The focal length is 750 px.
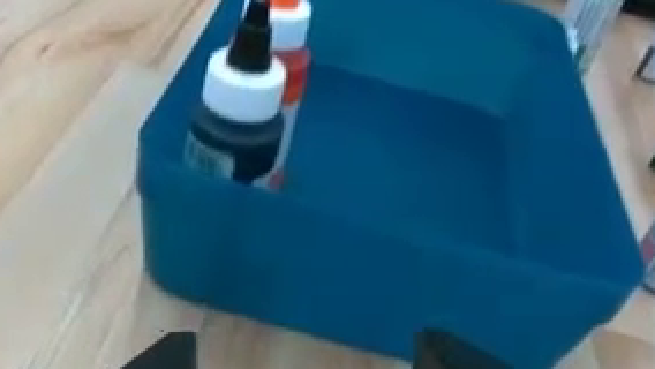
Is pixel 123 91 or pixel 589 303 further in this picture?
pixel 123 91

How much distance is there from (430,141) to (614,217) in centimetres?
16.0

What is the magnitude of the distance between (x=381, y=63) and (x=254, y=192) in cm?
25.8

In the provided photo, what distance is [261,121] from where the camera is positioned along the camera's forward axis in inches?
10.21

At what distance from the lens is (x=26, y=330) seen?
26.5 centimetres

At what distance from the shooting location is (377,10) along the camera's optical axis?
0.475 metres

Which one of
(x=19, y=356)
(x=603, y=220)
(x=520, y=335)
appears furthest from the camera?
(x=603, y=220)

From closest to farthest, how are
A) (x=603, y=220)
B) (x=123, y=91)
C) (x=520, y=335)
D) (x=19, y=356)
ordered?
1. (x=19, y=356)
2. (x=520, y=335)
3. (x=603, y=220)
4. (x=123, y=91)

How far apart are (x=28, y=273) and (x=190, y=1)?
295 millimetres

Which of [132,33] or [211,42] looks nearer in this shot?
[211,42]

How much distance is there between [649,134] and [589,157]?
0.683ft

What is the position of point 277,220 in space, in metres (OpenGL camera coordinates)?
(-0.018, -0.013, -0.260)

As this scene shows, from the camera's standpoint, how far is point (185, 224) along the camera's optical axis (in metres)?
0.268

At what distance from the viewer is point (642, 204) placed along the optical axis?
0.452 meters

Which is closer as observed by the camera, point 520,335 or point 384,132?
point 520,335

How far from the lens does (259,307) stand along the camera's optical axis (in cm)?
29.2

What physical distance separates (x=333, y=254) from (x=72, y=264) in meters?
0.112

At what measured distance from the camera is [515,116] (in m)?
0.477

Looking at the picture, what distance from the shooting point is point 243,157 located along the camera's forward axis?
0.261m

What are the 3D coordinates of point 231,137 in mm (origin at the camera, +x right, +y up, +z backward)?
(-34, 16, -257)

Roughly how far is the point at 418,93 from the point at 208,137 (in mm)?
262

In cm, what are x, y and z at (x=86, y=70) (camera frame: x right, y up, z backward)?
(-13.9, 6.6, -42.2)

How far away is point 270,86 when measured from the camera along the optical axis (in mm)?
254
